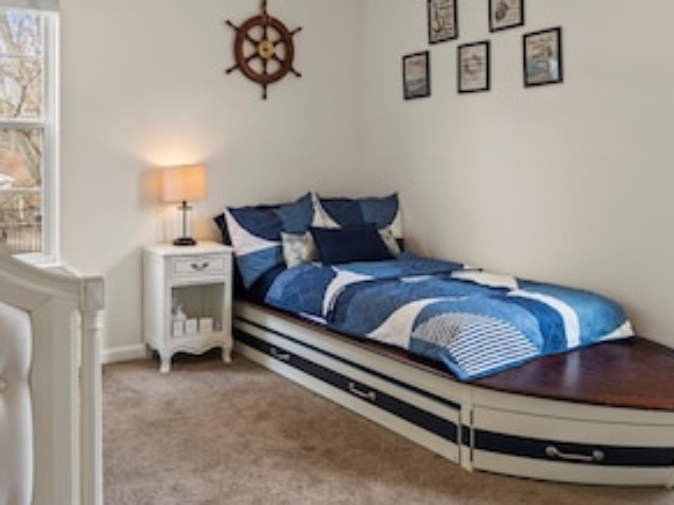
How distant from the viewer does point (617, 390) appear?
2.72m

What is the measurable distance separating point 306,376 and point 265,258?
2.66 ft

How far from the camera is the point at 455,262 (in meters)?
4.39

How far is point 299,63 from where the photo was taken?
4.72 m

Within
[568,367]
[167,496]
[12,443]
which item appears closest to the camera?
[12,443]

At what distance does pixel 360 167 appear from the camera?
201 inches

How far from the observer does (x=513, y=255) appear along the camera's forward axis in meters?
4.14

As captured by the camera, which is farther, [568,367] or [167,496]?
[568,367]

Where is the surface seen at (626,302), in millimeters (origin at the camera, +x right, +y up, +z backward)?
(1357, -219, -3589)

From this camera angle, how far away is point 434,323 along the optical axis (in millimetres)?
2978

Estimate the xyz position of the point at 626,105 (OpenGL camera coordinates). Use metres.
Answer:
(1.36, 0.72, -3.51)

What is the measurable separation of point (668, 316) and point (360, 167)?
2.31m

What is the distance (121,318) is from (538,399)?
8.09 feet

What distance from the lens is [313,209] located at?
4.53 m

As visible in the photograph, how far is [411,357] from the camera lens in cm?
305

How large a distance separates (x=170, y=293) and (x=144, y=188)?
0.66 m

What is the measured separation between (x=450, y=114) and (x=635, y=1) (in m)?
1.26

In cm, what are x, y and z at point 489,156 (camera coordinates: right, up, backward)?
(87, 58, -421)

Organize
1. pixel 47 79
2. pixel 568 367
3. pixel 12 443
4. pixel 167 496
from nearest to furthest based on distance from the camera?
pixel 12 443 < pixel 167 496 < pixel 568 367 < pixel 47 79

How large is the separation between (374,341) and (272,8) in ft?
8.10

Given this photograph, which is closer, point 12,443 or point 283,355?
point 12,443

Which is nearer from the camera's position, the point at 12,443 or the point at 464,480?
the point at 12,443

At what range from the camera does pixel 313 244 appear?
428 centimetres
